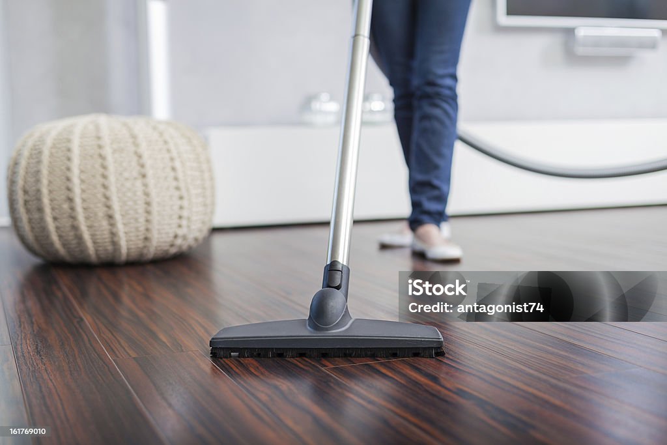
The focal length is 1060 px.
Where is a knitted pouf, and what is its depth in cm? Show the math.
Position in the image: (109, 190)
Edges: (9, 192), (212, 188)
Apparent size = √((212 - 9)² + (192 - 188)²) = 203 px
Actual size ≈ 46.4 cm
Depth = focal length × actual size / apparent size = 1060 × 46.4 / 203 = 242.3 cm
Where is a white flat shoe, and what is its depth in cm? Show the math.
Position in the image: (408, 236)
Edges: (378, 242), (451, 229)
Apparent size = √((451 - 378)² + (242 - 229)²) = 74 px
Actual size ≈ 19.0 cm
Depth = focal length × actual size / apparent size = 1060 × 19.0 / 74 = 272.2 cm
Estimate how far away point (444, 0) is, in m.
2.394
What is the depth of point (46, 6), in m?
3.326
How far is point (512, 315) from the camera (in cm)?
185.6
